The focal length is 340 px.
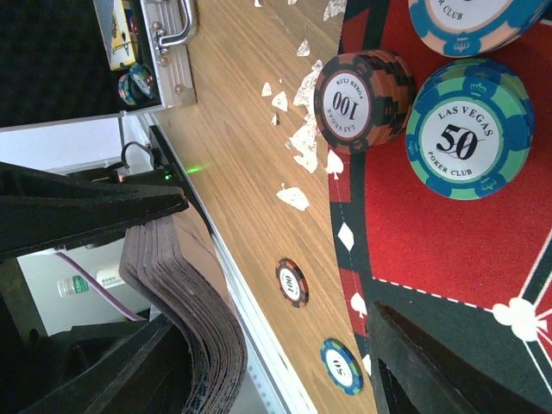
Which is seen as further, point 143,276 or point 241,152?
point 241,152

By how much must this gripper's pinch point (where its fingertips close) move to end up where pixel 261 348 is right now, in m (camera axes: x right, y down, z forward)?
(-0.017, 0.120, 0.271)

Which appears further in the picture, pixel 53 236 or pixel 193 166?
pixel 193 166

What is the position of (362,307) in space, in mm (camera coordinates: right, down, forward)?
(50, 58, 197)

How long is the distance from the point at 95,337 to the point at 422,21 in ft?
0.574

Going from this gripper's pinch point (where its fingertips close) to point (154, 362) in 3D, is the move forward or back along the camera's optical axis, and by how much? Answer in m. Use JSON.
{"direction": "back", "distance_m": 0.022}

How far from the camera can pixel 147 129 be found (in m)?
0.525

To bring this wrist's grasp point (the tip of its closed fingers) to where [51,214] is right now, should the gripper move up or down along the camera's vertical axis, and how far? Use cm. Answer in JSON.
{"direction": "up", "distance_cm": 3.1}

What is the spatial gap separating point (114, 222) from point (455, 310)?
0.139m

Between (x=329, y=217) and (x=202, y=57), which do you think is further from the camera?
(x=202, y=57)

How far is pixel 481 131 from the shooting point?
103mm

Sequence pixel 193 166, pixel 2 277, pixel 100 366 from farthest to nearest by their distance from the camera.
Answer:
pixel 193 166
pixel 2 277
pixel 100 366

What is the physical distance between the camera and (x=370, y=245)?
0.580 feet

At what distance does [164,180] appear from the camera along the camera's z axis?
0.432m

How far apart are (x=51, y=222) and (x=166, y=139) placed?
38.0 centimetres

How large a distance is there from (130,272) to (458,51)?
10.9cm

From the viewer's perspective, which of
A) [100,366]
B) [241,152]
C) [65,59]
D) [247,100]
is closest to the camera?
[100,366]

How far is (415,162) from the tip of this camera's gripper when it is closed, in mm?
77

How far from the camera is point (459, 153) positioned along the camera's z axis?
0.110 meters

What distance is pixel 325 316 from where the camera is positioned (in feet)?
0.780

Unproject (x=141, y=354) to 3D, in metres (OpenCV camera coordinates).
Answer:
(-0.027, 0.030, 0.068)

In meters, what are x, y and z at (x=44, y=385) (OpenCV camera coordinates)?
(-0.087, 0.066, 0.124)

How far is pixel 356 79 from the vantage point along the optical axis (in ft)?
0.423

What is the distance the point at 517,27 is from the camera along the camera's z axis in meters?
0.086

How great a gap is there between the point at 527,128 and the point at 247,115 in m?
0.190

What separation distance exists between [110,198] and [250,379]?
384 mm

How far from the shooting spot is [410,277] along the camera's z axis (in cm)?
16.0
